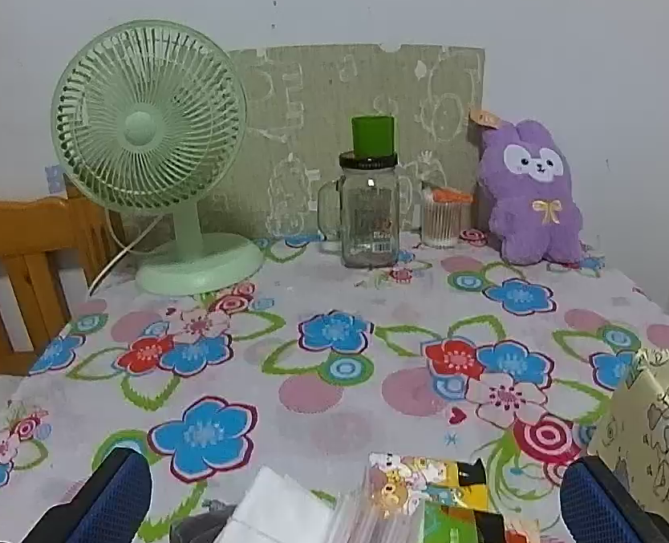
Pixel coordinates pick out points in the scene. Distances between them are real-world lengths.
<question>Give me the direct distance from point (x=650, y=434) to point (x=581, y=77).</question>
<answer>Best guess: 63.5 centimetres.</answer>
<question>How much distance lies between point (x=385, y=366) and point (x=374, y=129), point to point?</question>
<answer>They're about 28.9 centimetres apart.</answer>
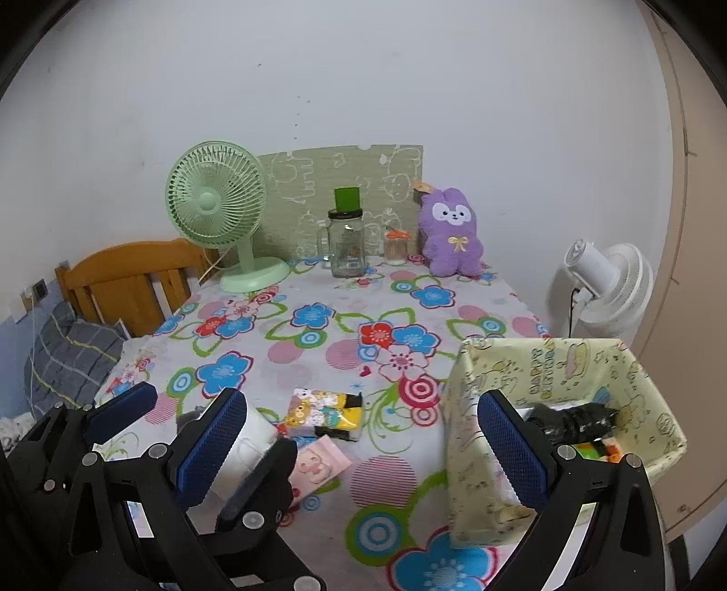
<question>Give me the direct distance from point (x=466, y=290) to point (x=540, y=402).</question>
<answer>Best guess: 31.2 centimetres.</answer>
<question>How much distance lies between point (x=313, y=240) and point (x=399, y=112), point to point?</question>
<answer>They're about 39.2 centimetres apart.</answer>
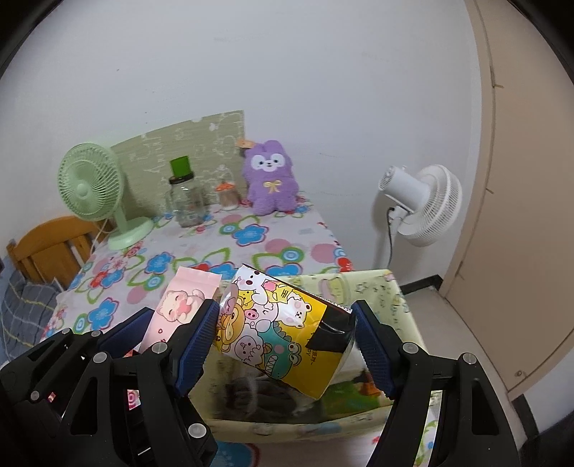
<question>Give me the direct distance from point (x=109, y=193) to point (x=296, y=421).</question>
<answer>Best guess: 58.5 centimetres.</answer>
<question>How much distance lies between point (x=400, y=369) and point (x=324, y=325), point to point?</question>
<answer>They're about 4.4 centimetres apart.</answer>
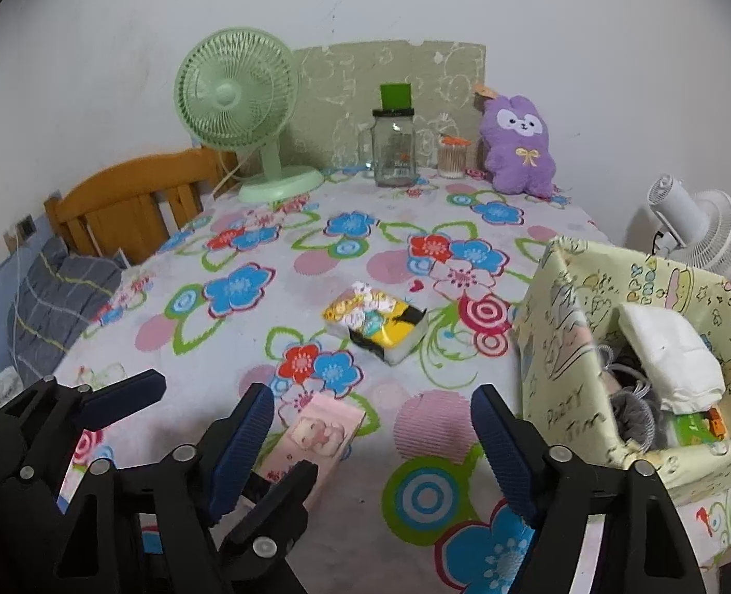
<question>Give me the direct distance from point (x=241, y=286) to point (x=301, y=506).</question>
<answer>Best guess: 29.3 centimetres.</answer>
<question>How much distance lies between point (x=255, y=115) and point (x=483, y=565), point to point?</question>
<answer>They're about 56.8 centimetres apart.</answer>
